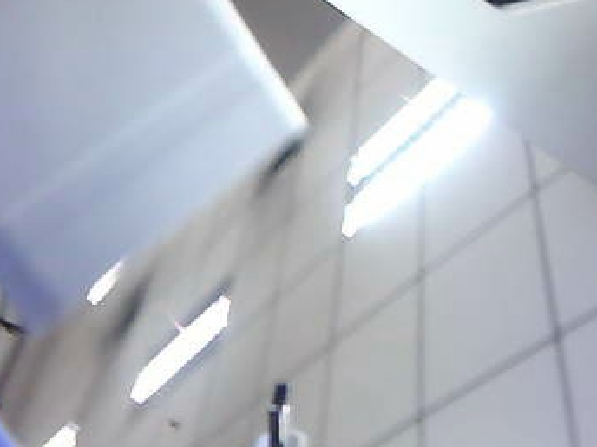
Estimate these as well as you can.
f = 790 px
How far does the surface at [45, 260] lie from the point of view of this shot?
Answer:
The surface at [45, 260] sits about 3.6 inches away.
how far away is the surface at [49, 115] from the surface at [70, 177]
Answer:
They're about 0.3 inches apart.
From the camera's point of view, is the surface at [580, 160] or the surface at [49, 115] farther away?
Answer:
Farther: the surface at [580, 160]
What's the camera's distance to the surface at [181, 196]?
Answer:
Roughly 3.9 inches from the viewpoint.
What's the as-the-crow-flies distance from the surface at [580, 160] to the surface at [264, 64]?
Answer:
Roughly 110.2 inches.
